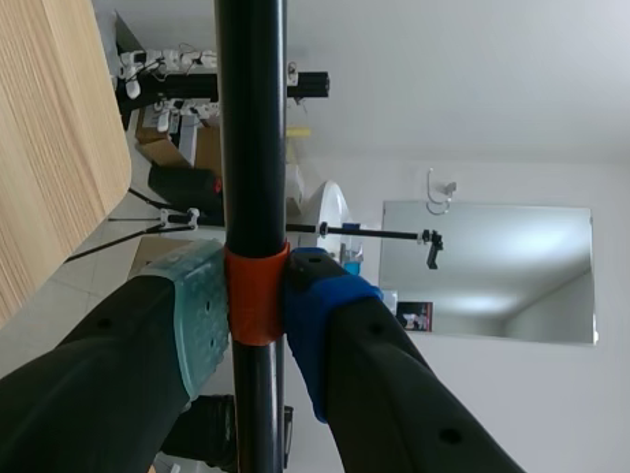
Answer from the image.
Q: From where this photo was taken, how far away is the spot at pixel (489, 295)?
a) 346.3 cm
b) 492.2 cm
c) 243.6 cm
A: c
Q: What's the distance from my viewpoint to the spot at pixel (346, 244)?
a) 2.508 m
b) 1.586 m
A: a
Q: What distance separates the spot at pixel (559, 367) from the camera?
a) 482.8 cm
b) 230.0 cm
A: b
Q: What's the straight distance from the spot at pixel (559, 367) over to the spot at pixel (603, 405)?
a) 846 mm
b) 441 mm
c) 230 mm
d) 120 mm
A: c
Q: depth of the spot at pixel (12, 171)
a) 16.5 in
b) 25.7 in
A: a
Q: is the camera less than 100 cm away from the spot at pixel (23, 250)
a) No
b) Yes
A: b
